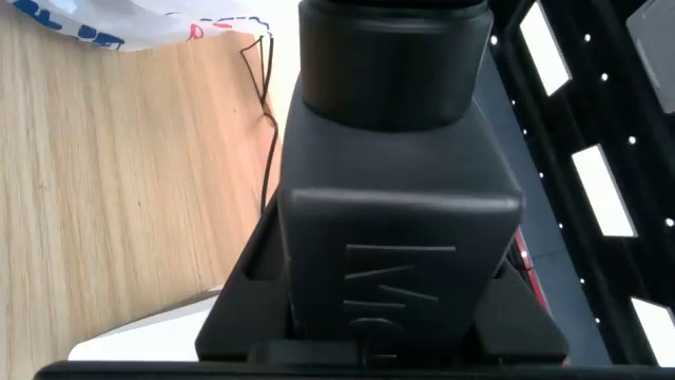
**Give an estimate of the distance between the surface at (x=476, y=334) and the surface at (x=269, y=320). Answer in cm.**
4.2cm

**Depth estimate for the surface at (x=397, y=169), please. Answer in cm.**
5.4cm

**what is distance of the surface at (x=269, y=320) to the camera
Answer in cm.**
7.0cm

**From this vantage point, how far off is the surface at (x=452, y=317) (cm)?**
6.6cm

**Compute the depth of the surface at (x=536, y=336) in camera coordinates. Answer in cm.**
6.8cm

